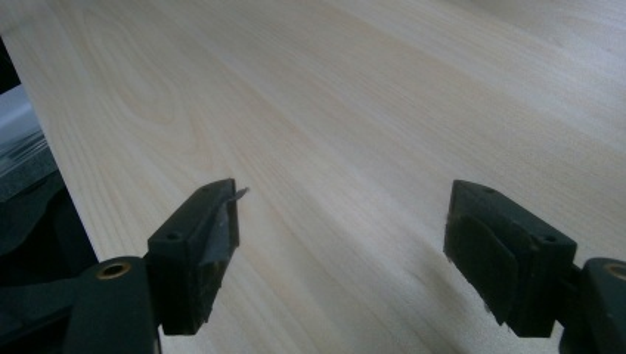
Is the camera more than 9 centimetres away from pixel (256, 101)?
Yes.
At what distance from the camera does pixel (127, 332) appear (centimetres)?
4.8 centimetres.
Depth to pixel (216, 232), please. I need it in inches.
3.2 inches.
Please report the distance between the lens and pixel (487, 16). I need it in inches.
7.3 inches.
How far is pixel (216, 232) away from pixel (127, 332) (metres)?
0.034 metres.
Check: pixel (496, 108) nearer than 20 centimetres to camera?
Yes.
